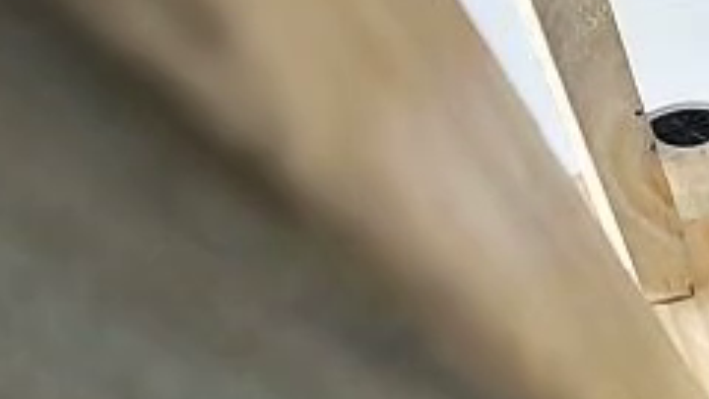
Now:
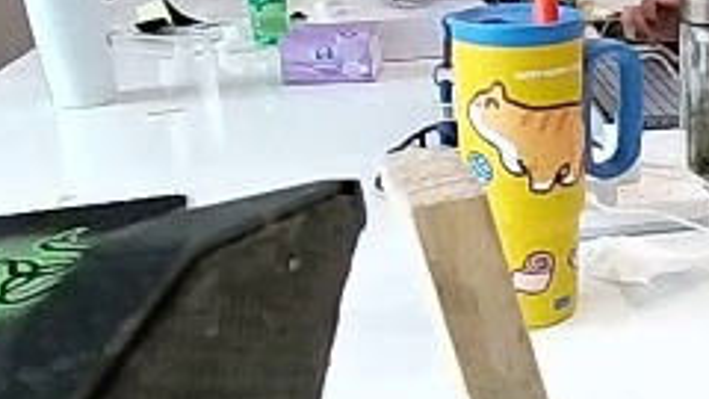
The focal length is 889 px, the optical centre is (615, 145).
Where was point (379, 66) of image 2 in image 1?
out of view
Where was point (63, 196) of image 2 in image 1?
out of view
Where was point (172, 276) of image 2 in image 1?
on the gripper
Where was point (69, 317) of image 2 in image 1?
on the gripper
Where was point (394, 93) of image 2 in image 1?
out of view
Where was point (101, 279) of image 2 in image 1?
on the gripper
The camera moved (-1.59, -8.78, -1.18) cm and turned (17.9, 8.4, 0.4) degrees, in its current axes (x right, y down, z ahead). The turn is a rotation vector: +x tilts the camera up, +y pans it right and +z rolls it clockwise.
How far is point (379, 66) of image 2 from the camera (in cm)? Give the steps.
In image 1: out of view, so can't triangulate
Estimated depth ≈ 108.6 cm
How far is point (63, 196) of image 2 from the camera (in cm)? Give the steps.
In image 1: out of view, so can't triangulate
Estimated depth ≈ 73.4 cm
